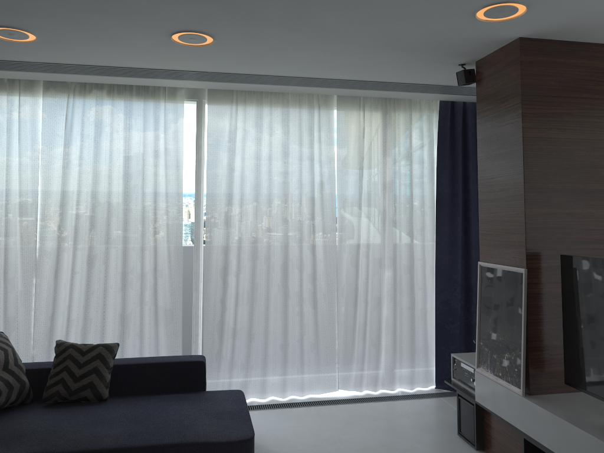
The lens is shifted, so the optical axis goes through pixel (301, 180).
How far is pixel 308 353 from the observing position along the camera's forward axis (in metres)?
4.39

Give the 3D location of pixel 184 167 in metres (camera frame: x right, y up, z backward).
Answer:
(-1.00, 0.10, -4.43)

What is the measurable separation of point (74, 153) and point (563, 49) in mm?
3601

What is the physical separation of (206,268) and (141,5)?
7.47ft

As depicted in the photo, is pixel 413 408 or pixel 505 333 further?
pixel 413 408

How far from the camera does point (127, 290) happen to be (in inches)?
163

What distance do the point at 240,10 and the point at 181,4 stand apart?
11.6 inches

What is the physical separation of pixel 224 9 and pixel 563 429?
106 inches

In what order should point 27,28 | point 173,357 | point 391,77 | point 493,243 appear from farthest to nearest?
point 391,77 > point 173,357 > point 493,243 > point 27,28

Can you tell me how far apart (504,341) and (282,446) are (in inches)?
61.9

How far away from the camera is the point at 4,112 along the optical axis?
13.5ft

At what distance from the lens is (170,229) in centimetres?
426

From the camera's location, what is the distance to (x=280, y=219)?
4.41 metres

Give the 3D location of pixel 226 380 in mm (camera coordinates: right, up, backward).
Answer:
(-615, -1628, -4226)

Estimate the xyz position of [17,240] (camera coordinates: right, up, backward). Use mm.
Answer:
(-2213, -475, -4060)

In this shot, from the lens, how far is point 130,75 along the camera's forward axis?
12.8 feet

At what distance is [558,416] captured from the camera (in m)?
2.61

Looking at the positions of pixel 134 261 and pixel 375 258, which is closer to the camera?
pixel 134 261

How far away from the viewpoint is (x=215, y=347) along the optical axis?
422 cm

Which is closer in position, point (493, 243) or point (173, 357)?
point (493, 243)

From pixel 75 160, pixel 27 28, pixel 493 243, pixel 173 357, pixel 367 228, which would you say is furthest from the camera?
pixel 367 228

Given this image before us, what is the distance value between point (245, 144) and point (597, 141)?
2578 millimetres

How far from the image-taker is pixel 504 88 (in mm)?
3198
